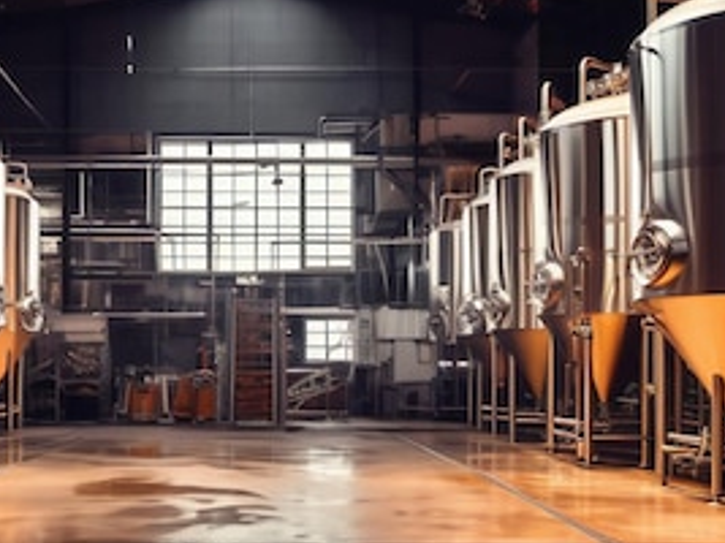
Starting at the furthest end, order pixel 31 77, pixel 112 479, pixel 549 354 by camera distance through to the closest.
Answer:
pixel 31 77, pixel 549 354, pixel 112 479

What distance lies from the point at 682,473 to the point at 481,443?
12.0 feet

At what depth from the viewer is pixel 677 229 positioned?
7.63 metres

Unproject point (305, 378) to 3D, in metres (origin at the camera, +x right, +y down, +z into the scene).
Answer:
(-0.98, 1.81, 20.26)

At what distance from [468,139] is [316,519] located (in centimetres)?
1446

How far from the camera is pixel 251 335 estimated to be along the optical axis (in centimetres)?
1824

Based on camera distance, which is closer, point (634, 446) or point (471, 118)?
point (634, 446)

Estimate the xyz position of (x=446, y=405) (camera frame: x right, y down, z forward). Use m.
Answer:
(1.33, 2.16, 19.58)

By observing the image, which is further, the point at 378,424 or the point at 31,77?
the point at 31,77

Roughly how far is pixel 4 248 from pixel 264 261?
768 cm

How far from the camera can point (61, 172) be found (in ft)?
69.5

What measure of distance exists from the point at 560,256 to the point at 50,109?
13.1 meters

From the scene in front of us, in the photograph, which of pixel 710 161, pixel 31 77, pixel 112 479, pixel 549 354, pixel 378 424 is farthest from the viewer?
pixel 31 77

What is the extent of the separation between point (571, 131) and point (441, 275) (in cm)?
772

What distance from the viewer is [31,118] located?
2118cm

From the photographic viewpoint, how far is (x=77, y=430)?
16.3 m

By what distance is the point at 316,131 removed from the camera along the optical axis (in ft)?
70.8

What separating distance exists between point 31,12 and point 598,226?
46.2 feet

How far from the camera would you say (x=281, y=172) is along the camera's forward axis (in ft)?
70.6

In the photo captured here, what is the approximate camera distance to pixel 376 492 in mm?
8388

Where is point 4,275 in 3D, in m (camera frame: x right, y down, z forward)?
(-4.38, 0.05, 14.37)

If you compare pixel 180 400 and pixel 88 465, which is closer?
pixel 88 465

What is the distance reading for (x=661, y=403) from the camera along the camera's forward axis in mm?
9237
